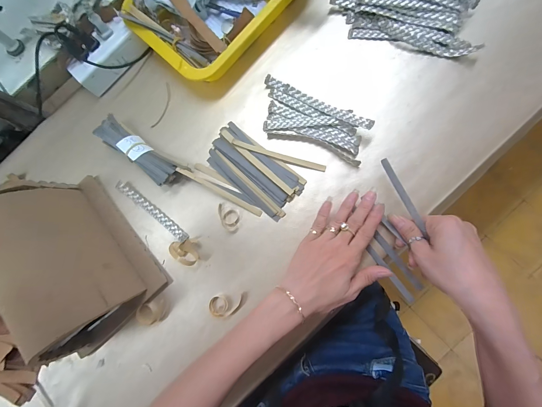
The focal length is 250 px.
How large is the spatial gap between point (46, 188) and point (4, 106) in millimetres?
154

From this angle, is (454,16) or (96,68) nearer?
(454,16)

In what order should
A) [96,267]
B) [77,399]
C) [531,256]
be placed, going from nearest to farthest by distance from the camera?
1. [96,267]
2. [77,399]
3. [531,256]

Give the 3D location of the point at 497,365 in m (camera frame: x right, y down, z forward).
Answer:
(0.210, 0.150, 0.235)

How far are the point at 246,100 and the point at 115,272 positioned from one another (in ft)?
0.988

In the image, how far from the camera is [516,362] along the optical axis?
0.221 meters

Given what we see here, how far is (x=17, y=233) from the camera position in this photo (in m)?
0.301

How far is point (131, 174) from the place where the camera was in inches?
15.77

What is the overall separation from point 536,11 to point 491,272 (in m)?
0.361

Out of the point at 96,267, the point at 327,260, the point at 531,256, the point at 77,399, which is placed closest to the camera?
the point at 327,260

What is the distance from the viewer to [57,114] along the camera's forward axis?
42.3 centimetres

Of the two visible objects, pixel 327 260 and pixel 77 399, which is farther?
pixel 77 399

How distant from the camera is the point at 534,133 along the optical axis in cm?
91.8

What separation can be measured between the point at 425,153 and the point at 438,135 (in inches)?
1.20

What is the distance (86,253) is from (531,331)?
1407 millimetres

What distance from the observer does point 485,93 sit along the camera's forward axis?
1.107ft

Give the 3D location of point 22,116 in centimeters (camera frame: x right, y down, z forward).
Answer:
(-38.9, -13.7, 39.7)

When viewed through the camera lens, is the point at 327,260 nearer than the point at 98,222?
Yes

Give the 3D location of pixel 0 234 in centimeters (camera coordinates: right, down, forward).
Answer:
(-31.1, 3.6, 29.1)

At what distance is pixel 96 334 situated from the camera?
0.354 metres

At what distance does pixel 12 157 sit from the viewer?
426 mm

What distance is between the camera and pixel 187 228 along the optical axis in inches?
14.62

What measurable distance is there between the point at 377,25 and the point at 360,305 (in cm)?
42.8
